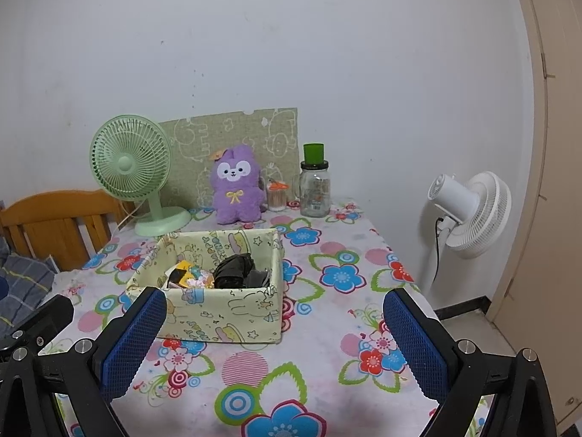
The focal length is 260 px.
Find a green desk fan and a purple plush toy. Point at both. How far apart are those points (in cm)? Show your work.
Green desk fan: at (130, 158), depth ≈ 51.9 cm
Purple plush toy: at (234, 177), depth ≈ 67.1 cm
Difference in the image plane ≈ 22.3 cm
Depth difference = 67.1 - 51.9 = 15.2 cm
Straight-line distance = sqrt(difference in the image plane^2 + depth difference^2) = sqrt(22.3^2 + 15.2^2) = 27.0 cm
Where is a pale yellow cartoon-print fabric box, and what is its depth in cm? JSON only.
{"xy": [199, 314], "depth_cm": 29.1}
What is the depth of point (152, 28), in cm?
58.0
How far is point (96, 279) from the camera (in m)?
0.461
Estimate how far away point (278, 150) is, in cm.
75.1
